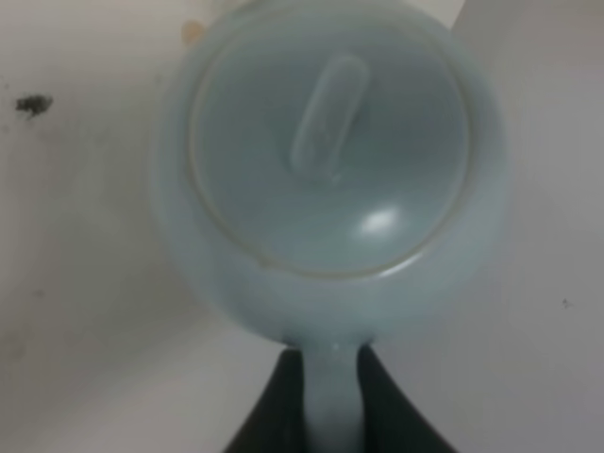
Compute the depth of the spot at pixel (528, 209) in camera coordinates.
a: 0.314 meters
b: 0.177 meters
a
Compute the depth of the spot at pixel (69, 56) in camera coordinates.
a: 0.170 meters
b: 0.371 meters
a
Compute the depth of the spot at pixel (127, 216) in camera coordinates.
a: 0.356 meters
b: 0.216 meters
b
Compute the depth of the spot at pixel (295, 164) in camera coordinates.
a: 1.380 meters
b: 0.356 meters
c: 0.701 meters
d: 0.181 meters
d
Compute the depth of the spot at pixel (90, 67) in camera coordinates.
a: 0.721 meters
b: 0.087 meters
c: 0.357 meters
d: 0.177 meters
d
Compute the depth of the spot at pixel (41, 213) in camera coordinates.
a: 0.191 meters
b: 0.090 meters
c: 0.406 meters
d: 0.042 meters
a
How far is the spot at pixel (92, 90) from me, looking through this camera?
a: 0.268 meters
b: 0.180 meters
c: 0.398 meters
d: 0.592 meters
b
